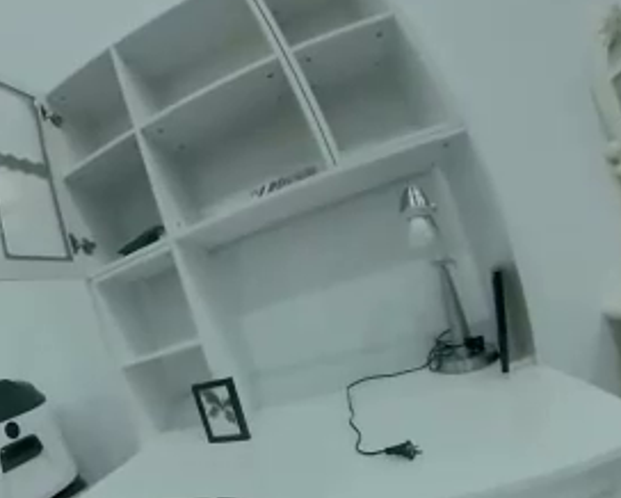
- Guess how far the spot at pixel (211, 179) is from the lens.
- 102.0 cm
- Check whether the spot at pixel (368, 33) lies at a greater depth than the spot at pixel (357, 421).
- yes
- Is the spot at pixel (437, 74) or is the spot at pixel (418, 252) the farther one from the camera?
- the spot at pixel (418, 252)
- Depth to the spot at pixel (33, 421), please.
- 73.3 cm
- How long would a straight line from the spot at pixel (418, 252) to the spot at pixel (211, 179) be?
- 62.5 cm
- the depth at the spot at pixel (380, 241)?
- 97.3 cm
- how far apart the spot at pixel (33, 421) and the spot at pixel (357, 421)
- 96.3 cm
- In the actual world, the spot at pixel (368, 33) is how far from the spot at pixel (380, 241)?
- 51.7 cm
